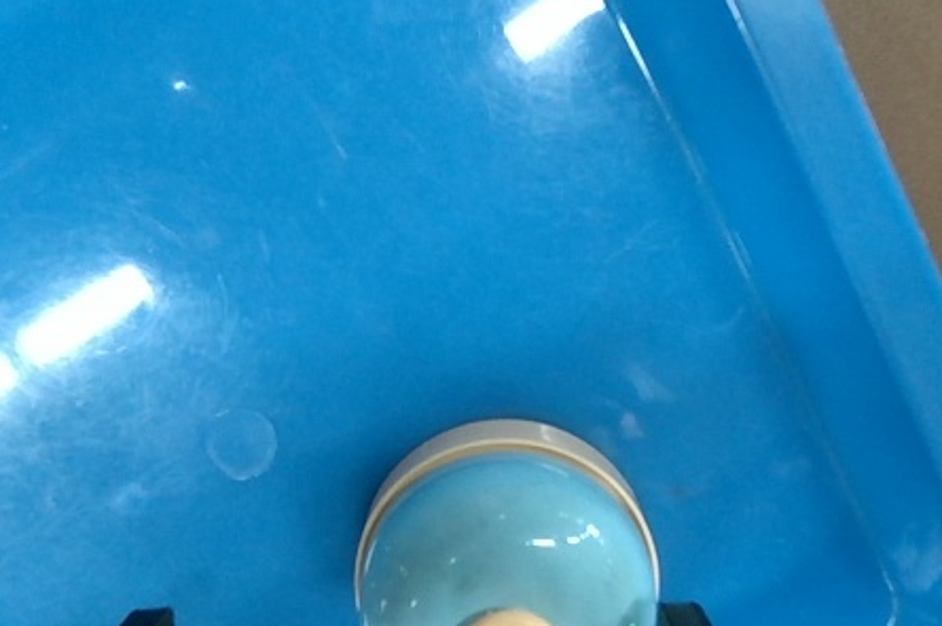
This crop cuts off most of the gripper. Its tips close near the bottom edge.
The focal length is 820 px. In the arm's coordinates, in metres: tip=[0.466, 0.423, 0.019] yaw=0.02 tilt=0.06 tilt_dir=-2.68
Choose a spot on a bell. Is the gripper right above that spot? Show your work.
Bell: pixel (509, 582)
Spot straight below the gripper: (416, 620)
Gap right in the image ≈ 0.018 m
Gap up in the image ≈ 0.015 m
Image right, in the arm's axes = (cos(yaw), sin(yaw)) = (cos(0.02), sin(0.02)) = (1.000, 0.020)
Image up, in the arm's axes = (-sin(yaw), cos(yaw)) = (-0.020, 1.000)
Move = gap right * image right + gap up * image up = 0.018 * (1.000, 0.020) + 0.015 * (-0.020, 1.000) = (0.018, 0.015) m
Goal = tip + move = (0.466, 0.423) + (0.018, 0.015) = (0.484, 0.438) m
Distance to move = sqrt(0.018^2 + 0.015^2) = 0.023 m
Lined up (within 0.02 m)? 0.023 >= 0.02, so no
